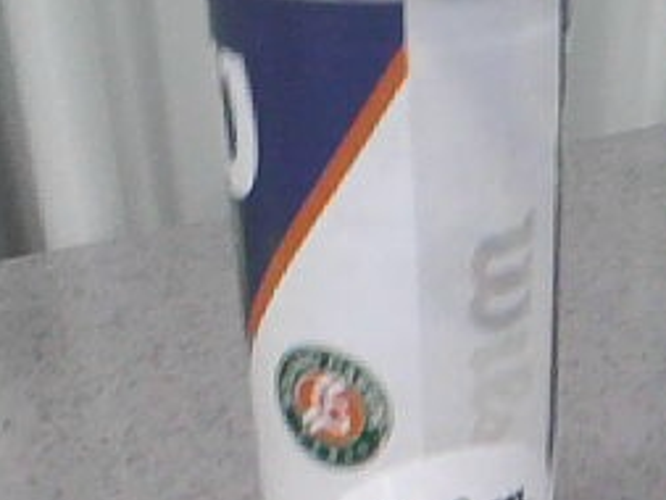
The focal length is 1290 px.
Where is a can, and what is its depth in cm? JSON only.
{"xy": [393, 303], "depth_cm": 26.4}
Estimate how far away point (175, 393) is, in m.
0.521
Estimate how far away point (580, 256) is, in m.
0.619
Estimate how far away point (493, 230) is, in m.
0.263
